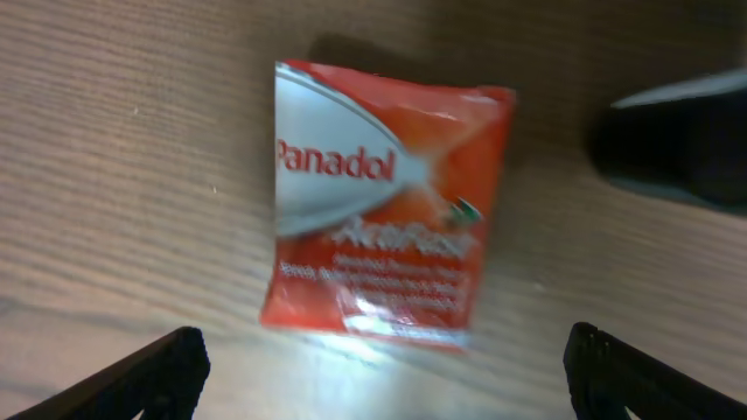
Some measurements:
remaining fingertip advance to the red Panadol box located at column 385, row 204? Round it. Approximately 0.03 meters
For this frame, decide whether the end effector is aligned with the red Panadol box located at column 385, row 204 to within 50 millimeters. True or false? True
